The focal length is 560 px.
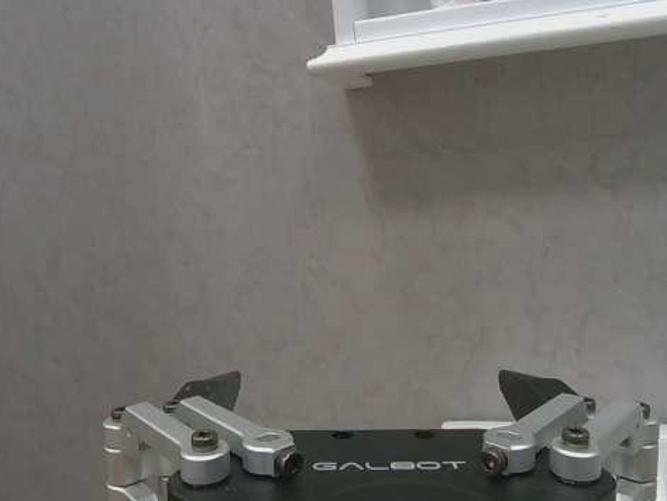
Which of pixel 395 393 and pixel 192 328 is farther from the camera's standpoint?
pixel 192 328

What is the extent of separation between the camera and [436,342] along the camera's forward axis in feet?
1.990

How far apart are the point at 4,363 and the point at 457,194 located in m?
0.649

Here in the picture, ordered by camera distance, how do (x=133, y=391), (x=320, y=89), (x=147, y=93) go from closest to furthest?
(x=320, y=89), (x=147, y=93), (x=133, y=391)

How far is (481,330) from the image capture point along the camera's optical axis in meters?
0.592

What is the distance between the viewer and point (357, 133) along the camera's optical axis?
587mm

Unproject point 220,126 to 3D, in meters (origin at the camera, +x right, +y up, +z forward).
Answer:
(-0.126, 0.139, 0.625)

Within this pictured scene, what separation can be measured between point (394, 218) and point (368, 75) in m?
0.149

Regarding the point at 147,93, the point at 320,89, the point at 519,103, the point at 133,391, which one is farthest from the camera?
the point at 133,391

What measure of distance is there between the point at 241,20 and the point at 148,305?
13.96 inches

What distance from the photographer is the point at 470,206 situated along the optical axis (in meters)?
0.571

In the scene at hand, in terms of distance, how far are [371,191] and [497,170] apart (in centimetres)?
13.1

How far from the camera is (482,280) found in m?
0.581

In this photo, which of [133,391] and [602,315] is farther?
[133,391]

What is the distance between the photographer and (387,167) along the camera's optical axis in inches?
23.04

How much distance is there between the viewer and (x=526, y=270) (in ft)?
1.863

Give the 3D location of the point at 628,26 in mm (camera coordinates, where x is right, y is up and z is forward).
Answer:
(216, 164, 400)

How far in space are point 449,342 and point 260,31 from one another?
39.2cm

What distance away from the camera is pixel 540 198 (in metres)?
0.552

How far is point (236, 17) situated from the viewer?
1.965 ft

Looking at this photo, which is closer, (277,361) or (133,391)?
(277,361)

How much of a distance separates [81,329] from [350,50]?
51.0 cm

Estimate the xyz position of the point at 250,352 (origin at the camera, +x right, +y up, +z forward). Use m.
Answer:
(-0.100, -0.122, 0.667)
